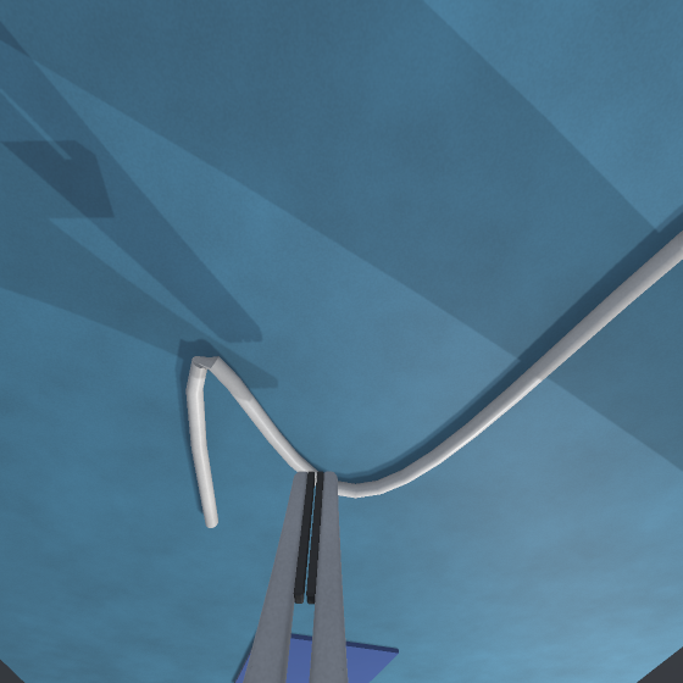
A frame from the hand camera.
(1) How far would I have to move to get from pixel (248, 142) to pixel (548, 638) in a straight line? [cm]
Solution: Approximately 36.2 centimeters
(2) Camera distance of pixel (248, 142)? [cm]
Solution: Approximately 9.8 centimeters
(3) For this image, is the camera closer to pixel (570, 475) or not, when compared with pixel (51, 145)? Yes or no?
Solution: No
